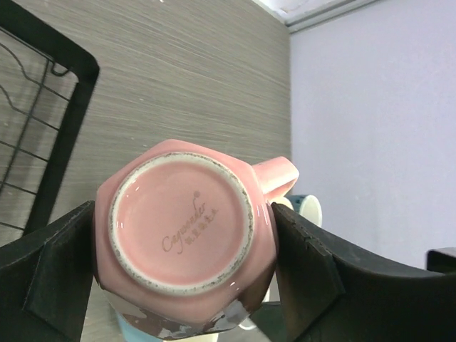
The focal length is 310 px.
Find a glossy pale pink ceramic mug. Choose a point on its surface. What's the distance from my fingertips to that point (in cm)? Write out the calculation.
Where the fingertips would meet: pixel (183, 209), depth ≈ 14.9 cm
Glossy pale pink ceramic mug: pixel (185, 234), depth ≈ 9.9 cm
Forward = object depth - fingertip depth = 9.9 - 14.9 = -5.0 cm
Right of the fingertips ≈ 0.1 cm
Down from the fingertips ≈ 0.2 cm
Total distance = √(forward² + right² + down²) = √((-5.0)² + 0.1² + 0.2²) = 5.0 cm
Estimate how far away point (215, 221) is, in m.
0.10
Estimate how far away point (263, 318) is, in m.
0.23
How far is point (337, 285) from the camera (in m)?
0.08
